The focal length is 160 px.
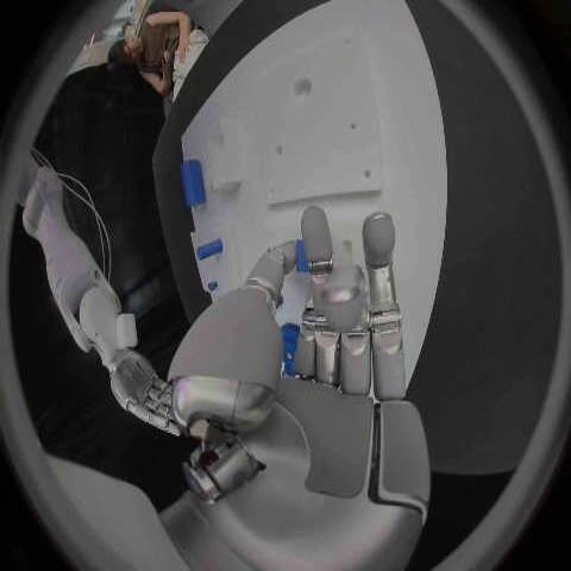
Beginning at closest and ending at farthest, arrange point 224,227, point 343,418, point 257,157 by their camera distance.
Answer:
point 343,418
point 257,157
point 224,227

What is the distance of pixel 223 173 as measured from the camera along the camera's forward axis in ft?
0.539

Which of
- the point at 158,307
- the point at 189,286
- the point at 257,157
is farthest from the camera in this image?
the point at 158,307

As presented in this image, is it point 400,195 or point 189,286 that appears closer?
point 400,195

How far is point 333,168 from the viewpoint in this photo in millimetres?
112

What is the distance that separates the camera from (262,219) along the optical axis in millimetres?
181

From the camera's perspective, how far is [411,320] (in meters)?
0.118

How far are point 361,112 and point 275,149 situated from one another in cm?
8.2

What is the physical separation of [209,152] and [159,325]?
1280 mm

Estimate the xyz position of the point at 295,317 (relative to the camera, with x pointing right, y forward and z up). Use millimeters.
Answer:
(9, 202, -31)

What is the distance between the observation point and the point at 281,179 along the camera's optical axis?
0.467 ft

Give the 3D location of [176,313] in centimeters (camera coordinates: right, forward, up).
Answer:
(-88.4, 109.3, -17.5)

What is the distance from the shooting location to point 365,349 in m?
0.077

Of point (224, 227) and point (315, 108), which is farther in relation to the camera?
point (224, 227)

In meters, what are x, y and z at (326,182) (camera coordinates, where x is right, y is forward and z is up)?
(0.030, 0.119, 0.067)

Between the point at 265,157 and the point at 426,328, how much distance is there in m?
0.200

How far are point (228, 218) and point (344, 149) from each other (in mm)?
171

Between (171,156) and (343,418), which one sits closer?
(343,418)

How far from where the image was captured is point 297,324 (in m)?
0.204

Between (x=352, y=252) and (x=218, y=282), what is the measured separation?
230 mm

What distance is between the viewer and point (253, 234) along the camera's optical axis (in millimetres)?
197

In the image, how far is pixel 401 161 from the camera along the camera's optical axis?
8.7cm

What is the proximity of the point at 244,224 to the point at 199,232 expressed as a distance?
12.8cm
